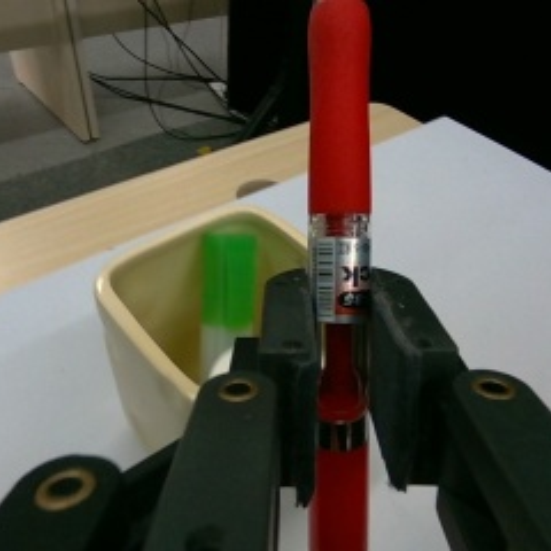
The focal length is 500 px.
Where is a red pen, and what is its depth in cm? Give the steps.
Pixel: (338, 28)
Edges: (313, 275), (368, 275)
Size in the image = 368 - 313 = 55 px
Real size ≈ 1.2 cm
Depth = focal length × real size / size in the image = 500 × 1.2 / 55 = 10.9 cm
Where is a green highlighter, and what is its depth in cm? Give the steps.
Pixel: (228, 246)
Edges: (203, 305), (253, 305)
Size in the image = 253 - 203 = 50 px
Real size ≈ 2.2 cm
Depth = focal length × real size / size in the image = 500 × 2.2 / 50 = 22.0 cm
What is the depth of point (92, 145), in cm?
167.4
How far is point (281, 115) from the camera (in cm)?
147.1
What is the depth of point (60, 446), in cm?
25.1
